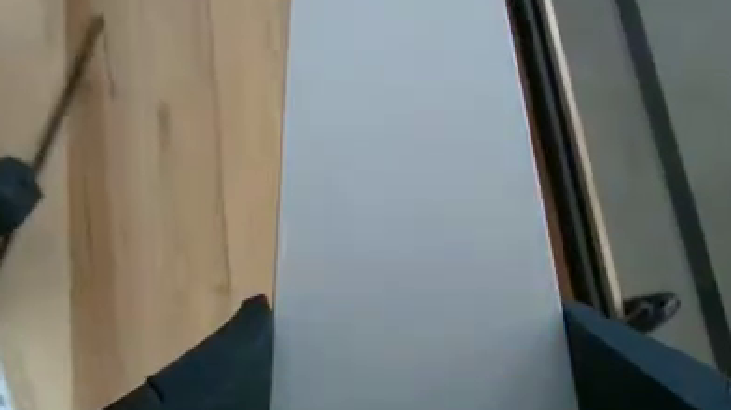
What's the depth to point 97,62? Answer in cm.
around 40.1 centimetres
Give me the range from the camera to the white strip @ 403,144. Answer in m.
around 0.114 metres
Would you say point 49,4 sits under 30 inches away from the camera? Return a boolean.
true
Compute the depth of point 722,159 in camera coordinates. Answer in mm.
around 1535 millimetres
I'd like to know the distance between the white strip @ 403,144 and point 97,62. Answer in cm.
around 34.8 centimetres
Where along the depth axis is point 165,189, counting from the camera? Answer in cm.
around 38.6 centimetres
